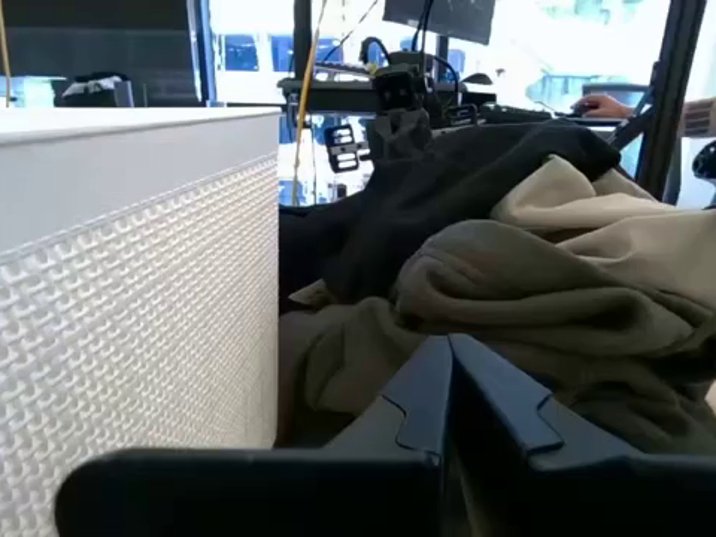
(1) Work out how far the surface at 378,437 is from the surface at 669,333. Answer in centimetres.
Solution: 17.7 centimetres.
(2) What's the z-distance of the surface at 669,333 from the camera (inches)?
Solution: 7.3 inches.
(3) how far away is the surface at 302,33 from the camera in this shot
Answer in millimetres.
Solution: 1172 millimetres.
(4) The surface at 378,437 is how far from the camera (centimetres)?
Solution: 6.0 centimetres.
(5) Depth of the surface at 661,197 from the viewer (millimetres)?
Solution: 682 millimetres.
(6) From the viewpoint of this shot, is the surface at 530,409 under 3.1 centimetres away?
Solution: No.
